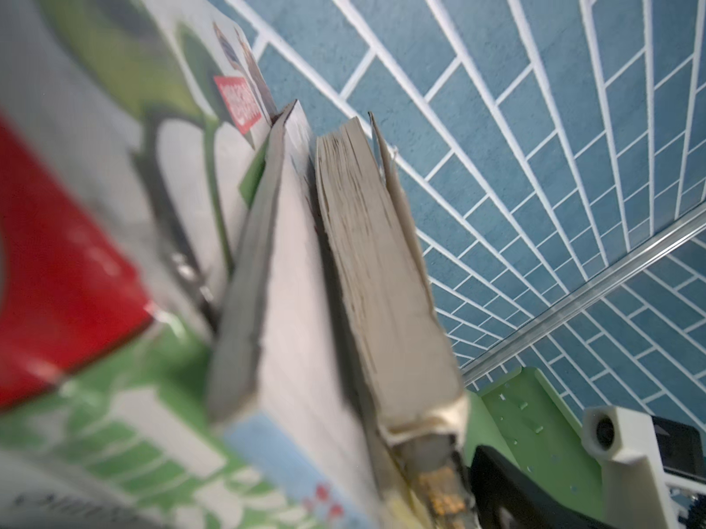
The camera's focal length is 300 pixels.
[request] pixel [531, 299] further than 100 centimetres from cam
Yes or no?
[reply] No.
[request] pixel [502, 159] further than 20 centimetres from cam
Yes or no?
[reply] Yes.
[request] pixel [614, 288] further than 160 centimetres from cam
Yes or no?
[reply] No.
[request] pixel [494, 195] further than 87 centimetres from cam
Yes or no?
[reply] No.
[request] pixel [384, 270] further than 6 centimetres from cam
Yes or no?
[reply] Yes.
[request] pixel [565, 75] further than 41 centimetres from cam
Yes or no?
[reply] No.
